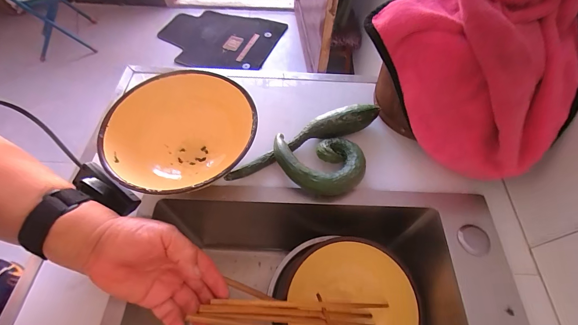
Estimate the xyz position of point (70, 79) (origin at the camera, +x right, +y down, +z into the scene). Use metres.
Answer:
(-1.340, -0.510, 1.746)

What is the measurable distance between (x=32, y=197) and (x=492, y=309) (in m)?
0.478

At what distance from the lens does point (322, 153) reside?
1.228 ft

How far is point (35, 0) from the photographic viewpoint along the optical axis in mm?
1616

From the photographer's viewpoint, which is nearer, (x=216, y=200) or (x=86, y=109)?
(x=216, y=200)

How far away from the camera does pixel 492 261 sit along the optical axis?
0.329 meters

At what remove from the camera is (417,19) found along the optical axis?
0.998 ft

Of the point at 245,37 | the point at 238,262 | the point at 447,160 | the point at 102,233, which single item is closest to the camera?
the point at 102,233

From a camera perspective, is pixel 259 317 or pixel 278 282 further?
pixel 278 282

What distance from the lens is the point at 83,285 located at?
314 mm

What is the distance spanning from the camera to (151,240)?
0.269m

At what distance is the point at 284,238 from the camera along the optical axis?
49.0 cm

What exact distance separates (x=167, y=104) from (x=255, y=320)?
29.5 centimetres

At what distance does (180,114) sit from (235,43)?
5.280ft

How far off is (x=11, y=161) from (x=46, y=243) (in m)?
0.083

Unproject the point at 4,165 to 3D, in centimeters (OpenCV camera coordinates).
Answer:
(-25.7, 0.3, 25.8)

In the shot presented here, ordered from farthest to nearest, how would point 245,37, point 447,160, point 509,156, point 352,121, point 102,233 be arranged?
1. point 245,37
2. point 352,121
3. point 447,160
4. point 509,156
5. point 102,233

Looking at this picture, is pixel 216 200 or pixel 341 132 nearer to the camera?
pixel 216 200

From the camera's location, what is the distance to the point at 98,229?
0.259 m

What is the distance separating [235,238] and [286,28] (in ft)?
5.604

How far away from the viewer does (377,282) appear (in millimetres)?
419

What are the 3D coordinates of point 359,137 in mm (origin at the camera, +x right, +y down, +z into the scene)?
(107, -38, 432)

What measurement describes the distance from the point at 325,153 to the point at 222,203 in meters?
0.149
